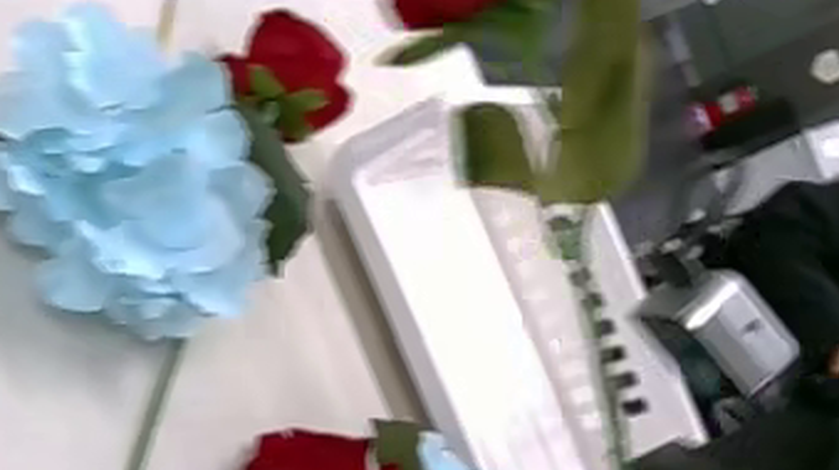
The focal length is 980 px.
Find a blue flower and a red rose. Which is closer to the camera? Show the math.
Blue flower: pixel (129, 181), depth ≈ 42.9 cm
Red rose: pixel (303, 72), depth ≈ 61.7 cm
Depths: 42.9 < 61.7
Answer: blue flower
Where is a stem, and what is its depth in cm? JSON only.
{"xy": [137, 463], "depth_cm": 47.9}
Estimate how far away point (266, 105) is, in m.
0.623
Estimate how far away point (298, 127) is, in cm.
63.5
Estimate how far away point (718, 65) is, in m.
5.232
